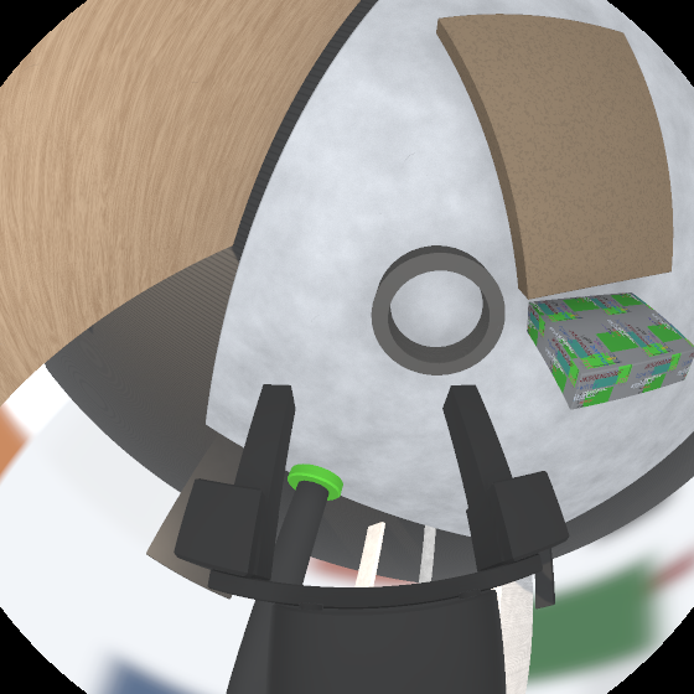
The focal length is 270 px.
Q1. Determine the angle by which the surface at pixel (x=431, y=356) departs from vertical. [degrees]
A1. 1°

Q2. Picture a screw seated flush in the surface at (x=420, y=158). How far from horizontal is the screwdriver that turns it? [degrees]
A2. 90°

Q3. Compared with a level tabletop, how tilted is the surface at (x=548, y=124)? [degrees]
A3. 0°

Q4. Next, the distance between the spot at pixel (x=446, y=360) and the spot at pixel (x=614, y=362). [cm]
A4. 13 centimeters

